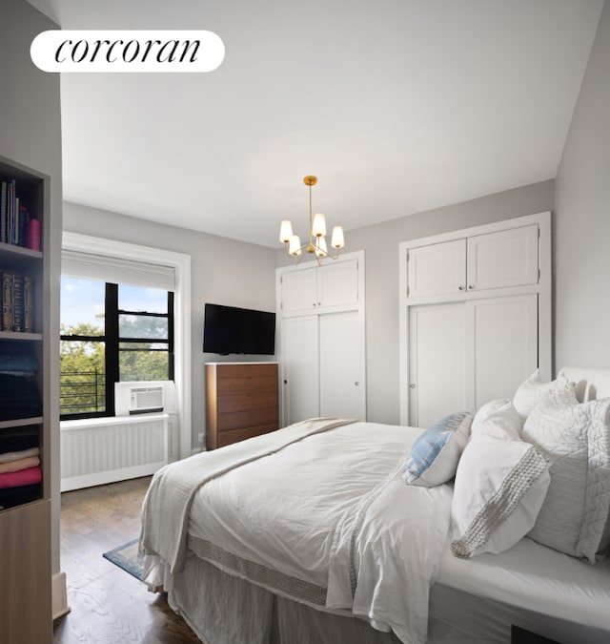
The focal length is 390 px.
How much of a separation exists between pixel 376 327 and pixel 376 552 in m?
3.29

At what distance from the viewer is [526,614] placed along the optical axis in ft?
3.33

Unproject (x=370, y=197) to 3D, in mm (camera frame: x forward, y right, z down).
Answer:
(3691, 616, -1168)

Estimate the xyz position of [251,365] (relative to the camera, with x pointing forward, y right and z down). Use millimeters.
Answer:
(4590, -631, 514)

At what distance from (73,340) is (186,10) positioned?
3.18 meters

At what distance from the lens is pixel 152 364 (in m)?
4.35

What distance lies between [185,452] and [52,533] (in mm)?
2440

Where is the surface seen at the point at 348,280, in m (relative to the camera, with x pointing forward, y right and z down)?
(4.63, 0.51, -0.50)

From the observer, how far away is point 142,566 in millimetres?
2059

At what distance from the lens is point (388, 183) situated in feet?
11.1

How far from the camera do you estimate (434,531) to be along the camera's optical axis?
1.26 meters

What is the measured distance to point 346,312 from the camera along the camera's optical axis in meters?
4.68

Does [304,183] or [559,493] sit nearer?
[559,493]

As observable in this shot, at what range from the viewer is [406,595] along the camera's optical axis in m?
1.14

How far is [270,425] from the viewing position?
4816 millimetres

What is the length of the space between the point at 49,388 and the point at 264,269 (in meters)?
3.86

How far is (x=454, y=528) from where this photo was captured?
4.25ft

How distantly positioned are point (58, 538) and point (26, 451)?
0.65 meters

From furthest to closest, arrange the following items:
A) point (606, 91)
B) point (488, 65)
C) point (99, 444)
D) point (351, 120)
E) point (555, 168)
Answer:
point (99, 444), point (555, 168), point (351, 120), point (488, 65), point (606, 91)

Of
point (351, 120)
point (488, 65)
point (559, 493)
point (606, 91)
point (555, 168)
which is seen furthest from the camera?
point (555, 168)

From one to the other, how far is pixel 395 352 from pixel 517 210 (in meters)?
1.78

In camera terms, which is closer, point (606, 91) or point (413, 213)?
point (606, 91)

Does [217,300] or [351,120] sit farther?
[217,300]
